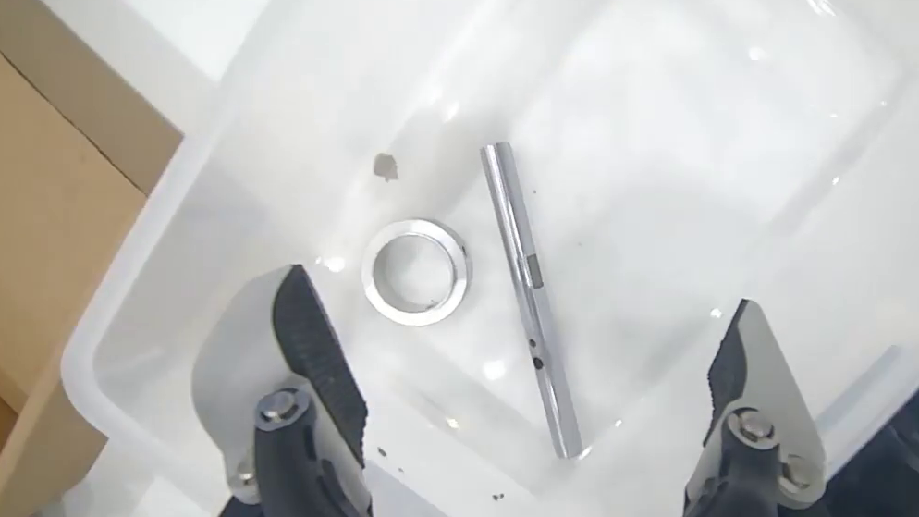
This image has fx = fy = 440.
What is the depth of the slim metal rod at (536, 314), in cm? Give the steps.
True span ≈ 15.7 cm
Opposite edges: (494, 144), (572, 459)
Apparent span = √((572 − 494)² + (459 − 144)²) = 325 px
Distance from the camera = focal length × true span / apparent span = 440 × 15.7 / 325 = 21.3 cm
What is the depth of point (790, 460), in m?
0.080
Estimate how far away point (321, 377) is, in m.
0.102
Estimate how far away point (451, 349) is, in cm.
21.9
